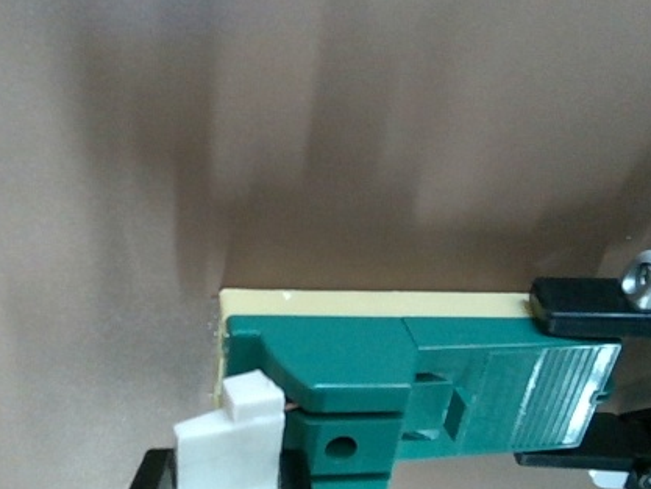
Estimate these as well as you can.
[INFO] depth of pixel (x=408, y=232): 18.7 centimetres
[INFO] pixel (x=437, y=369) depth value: 17.5 centimetres
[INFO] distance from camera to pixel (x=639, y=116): 18.7 centimetres
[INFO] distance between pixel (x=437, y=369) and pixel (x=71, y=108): 12.2 centimetres
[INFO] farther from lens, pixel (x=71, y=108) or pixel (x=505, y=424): Pixel (x=505, y=424)
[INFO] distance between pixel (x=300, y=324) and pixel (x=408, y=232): 4.5 centimetres
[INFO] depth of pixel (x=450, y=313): 18.7 centimetres
